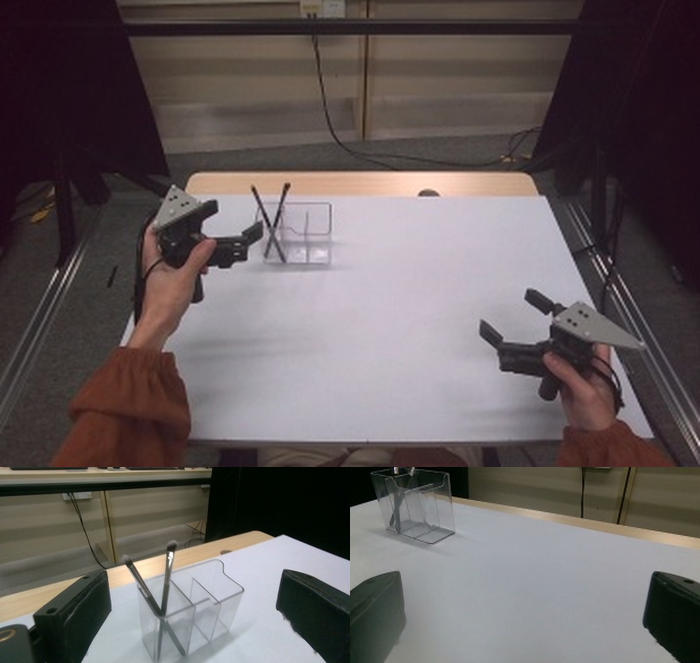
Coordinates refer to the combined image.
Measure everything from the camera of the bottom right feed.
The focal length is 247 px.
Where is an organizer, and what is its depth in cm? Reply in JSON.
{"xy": [426, 507], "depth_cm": 36.6}
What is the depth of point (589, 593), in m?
0.28
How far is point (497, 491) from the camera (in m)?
1.73
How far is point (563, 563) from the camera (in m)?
0.33
